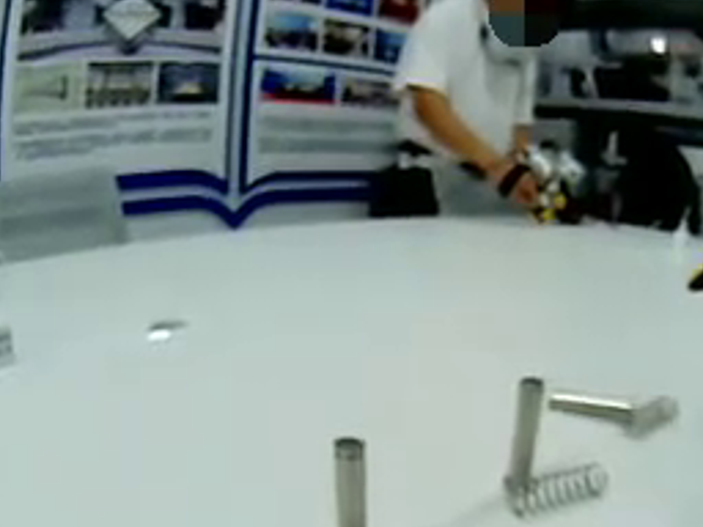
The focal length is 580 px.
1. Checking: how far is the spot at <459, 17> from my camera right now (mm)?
about 1512 mm
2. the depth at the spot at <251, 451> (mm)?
about 310 mm
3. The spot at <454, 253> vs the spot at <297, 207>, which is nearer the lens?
the spot at <454, 253>
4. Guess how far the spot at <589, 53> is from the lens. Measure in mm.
about 3051 mm
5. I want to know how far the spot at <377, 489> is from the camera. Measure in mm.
about 271 mm
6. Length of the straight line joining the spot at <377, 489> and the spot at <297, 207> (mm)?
about 2440 mm
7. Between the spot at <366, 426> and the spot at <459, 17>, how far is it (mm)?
about 1440 mm
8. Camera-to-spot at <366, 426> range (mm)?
about 338 mm
